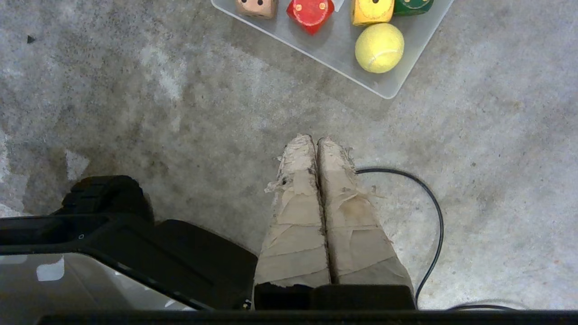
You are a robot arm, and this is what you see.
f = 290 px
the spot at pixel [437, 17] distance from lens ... 36.5 centimeters
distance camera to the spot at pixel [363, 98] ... 45.6 centimeters
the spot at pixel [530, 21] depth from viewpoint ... 41.4 centimeters
